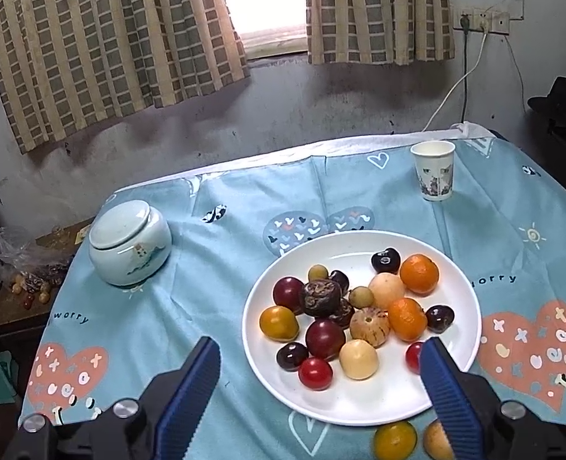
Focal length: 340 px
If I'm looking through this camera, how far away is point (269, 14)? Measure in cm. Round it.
93 cm
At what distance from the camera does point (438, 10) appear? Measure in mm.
786 mm
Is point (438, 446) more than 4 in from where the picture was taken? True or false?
true
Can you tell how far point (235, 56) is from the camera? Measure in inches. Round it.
37 in
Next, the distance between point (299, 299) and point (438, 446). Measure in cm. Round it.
21 cm
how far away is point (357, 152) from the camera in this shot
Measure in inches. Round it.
26 in
